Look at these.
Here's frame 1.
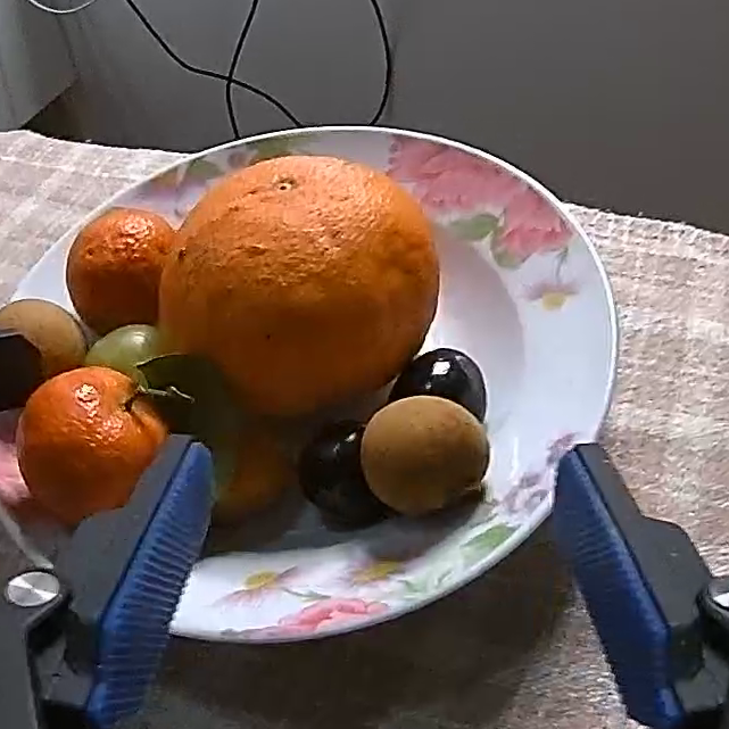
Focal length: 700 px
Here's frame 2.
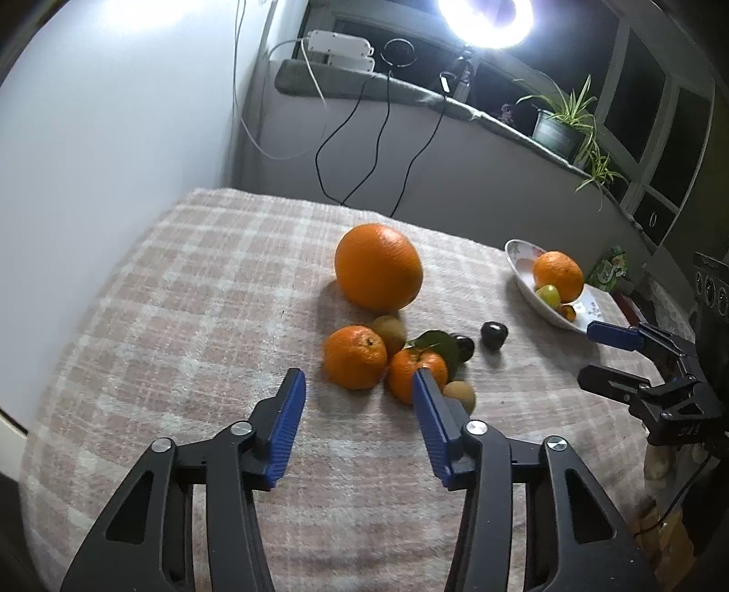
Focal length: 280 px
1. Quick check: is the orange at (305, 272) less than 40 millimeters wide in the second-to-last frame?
no
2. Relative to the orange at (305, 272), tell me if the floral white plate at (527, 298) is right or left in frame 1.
right
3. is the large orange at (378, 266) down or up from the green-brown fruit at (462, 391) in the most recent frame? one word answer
up
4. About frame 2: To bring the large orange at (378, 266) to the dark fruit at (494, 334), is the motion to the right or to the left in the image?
right
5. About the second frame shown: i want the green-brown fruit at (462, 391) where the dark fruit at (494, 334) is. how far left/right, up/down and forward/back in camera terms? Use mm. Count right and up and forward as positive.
(52, 28, 59)
